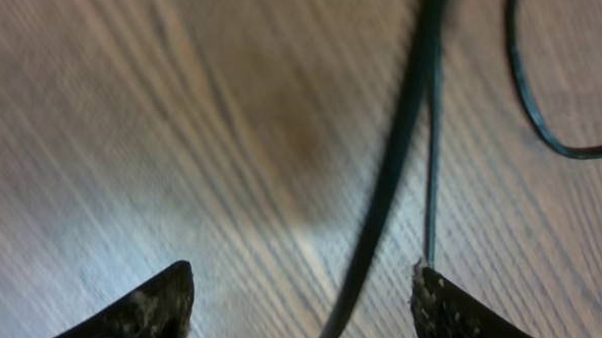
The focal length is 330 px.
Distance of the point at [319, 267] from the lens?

0.169 metres

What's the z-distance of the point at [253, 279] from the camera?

0.169 metres

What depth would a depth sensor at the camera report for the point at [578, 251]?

0.175 metres

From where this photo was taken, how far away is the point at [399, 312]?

0.177 metres

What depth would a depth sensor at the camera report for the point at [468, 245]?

0.171 metres

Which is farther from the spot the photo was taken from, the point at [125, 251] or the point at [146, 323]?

the point at [125, 251]

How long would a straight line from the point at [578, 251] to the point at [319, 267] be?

0.141 metres

